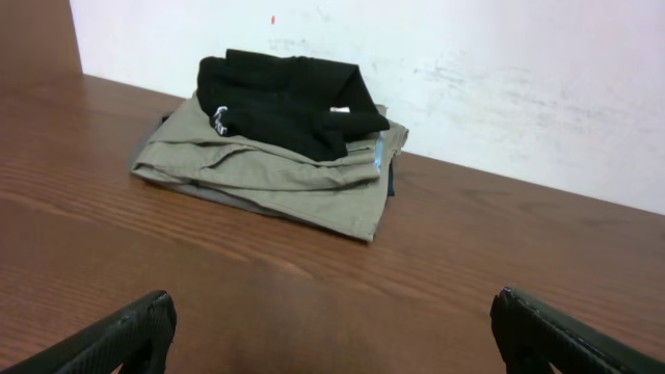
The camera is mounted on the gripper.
The white wall at pixel 499,72 lies at roughly 20.4 inches from the camera.
In camera coordinates, the point at 288,80 has a depth of 18.2 inches.
The camera is separated from the point at 262,89 by 17.9 inches.
From where the picture was taken, the point at 143,125 is about 19.8 inches away.
